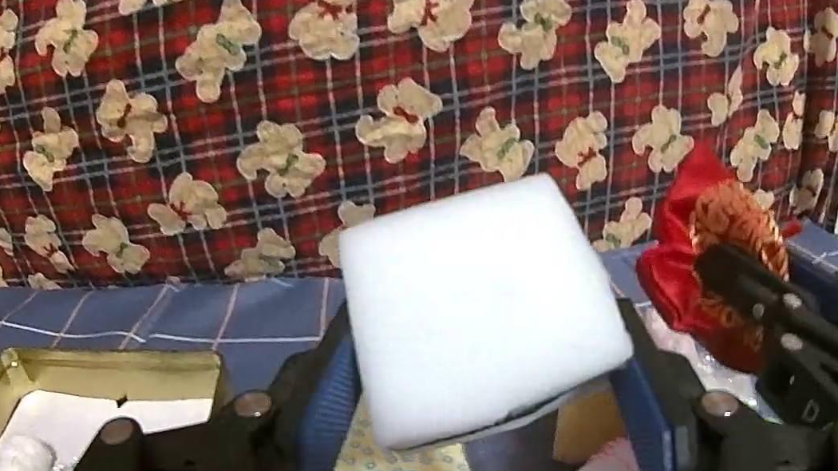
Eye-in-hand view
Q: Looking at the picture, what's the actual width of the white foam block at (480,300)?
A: approx. 5.6 centimeters
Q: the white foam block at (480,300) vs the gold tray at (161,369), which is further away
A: the gold tray
